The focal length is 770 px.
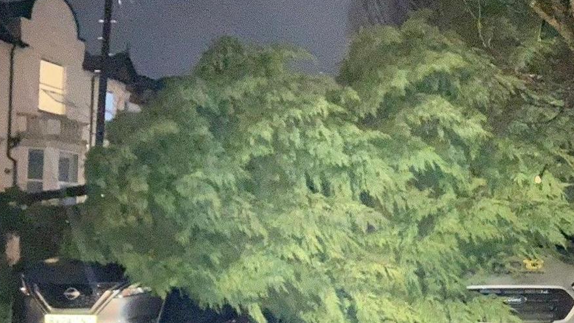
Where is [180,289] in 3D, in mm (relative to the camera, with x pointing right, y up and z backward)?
(-1235, -1482, -8888)

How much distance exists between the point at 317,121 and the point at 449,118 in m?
1.43

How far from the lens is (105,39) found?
20.6 m

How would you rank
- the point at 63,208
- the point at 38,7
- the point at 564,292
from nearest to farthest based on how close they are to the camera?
the point at 564,292 → the point at 63,208 → the point at 38,7

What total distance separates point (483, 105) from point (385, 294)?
2.52 meters

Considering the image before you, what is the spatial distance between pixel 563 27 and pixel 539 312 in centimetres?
293

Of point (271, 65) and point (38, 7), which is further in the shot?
point (38, 7)

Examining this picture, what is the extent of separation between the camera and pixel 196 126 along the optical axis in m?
8.49

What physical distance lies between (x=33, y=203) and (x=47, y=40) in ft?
45.3

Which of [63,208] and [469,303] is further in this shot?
[63,208]

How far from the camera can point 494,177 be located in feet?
28.4

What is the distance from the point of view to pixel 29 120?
23617 mm

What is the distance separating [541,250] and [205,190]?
3.74 m

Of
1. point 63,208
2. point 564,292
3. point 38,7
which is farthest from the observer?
point 38,7

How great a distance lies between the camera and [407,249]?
8.36 metres

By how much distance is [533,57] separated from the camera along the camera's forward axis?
8978 mm

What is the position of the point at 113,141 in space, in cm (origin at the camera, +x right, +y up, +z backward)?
(-193, 22, -862)

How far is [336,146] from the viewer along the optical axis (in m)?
8.40

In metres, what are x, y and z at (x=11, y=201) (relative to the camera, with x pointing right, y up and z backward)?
(-4.27, -0.62, -11.98)

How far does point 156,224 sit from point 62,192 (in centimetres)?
306

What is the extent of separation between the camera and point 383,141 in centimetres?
856

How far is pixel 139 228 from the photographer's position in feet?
28.3

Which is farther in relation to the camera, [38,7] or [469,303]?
[38,7]
